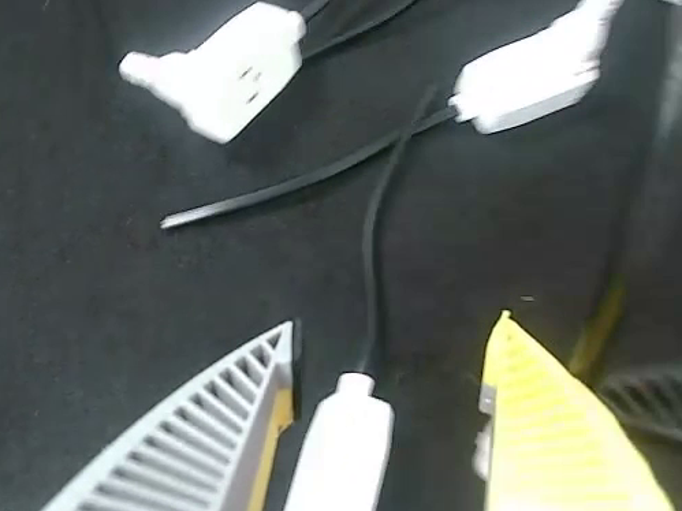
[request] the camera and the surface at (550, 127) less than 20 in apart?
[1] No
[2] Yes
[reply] 2
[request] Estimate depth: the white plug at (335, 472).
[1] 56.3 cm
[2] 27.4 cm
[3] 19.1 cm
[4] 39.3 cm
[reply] 3
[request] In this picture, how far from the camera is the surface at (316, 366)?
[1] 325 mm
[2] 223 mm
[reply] 2
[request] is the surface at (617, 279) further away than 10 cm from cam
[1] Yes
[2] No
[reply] 1
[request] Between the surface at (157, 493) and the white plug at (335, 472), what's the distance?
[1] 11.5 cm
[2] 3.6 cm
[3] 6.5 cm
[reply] 1
